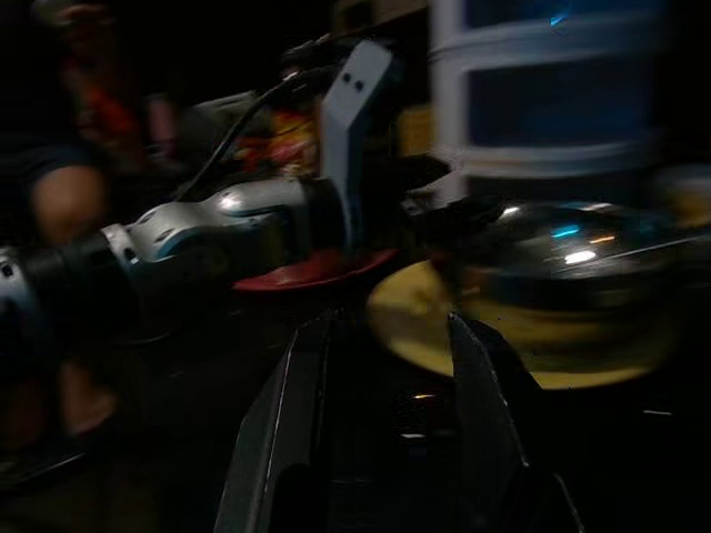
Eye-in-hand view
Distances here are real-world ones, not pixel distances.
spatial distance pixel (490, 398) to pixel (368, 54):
7.8 inches
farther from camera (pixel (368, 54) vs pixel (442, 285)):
pixel (442, 285)
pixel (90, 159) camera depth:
40.3 inches
